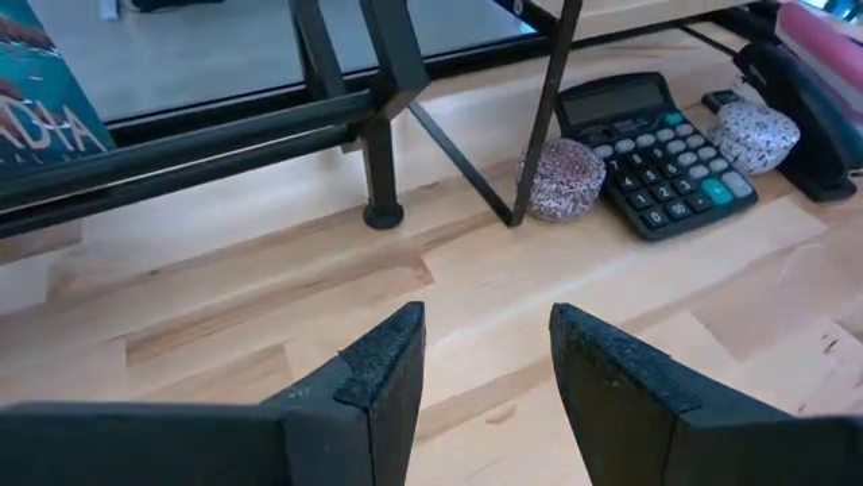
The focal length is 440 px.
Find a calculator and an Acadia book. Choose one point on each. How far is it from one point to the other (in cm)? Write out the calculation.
Calculator: pixel (676, 188), depth ≈ 33.5 cm
Acadia book: pixel (51, 128), depth ≈ 22.6 cm
Difference across the image ≈ 38.8 cm
Depth difference = 33.5 - 22.6 = 10.9 cm
Total distance = sqrt(difference across the image^2 + depth difference^2) = sqrt(38.8^2 + 10.9^2) = 40.3 cm
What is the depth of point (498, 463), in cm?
22.5
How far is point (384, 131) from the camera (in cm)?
26.3
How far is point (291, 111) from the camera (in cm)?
21.6
